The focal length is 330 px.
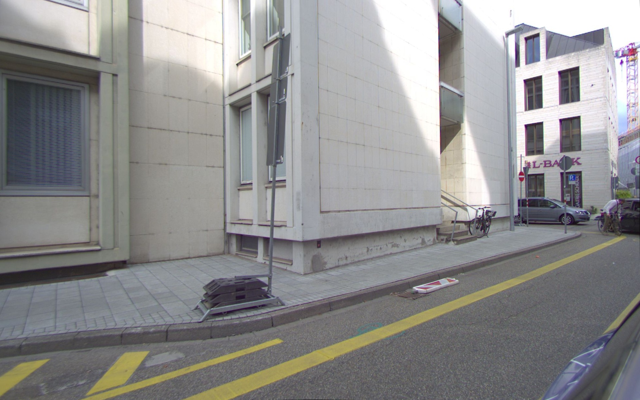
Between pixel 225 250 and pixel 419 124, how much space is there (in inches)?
254

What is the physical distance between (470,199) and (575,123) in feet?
68.0

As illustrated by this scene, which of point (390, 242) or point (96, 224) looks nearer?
point (96, 224)

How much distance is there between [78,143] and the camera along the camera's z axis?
22.4 feet

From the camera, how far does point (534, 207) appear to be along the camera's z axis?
20.6 m

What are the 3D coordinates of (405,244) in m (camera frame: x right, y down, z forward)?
(2.48, 1.28, 9.20)

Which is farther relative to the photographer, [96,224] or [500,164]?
[500,164]

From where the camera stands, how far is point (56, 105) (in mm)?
6897

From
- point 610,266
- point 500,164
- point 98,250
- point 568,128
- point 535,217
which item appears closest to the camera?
point 98,250

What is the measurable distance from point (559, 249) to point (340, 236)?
7.21 meters

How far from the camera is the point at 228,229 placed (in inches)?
341

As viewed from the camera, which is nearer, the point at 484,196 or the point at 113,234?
the point at 113,234

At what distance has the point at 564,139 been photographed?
26.1m

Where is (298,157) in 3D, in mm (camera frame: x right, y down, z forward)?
(-349, -733, 6568)

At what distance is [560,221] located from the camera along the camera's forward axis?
20.6m

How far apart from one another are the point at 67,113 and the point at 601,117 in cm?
3155

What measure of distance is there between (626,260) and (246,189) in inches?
368

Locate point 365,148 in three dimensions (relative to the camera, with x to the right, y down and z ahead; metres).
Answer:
(1.19, -1.10, 7.89)

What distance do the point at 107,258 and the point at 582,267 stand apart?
10.2m

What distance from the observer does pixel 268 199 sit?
774cm

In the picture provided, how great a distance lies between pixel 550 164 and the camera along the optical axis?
26.5 m

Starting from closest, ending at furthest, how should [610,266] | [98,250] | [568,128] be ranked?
[98,250], [610,266], [568,128]

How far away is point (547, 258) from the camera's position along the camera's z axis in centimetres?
858
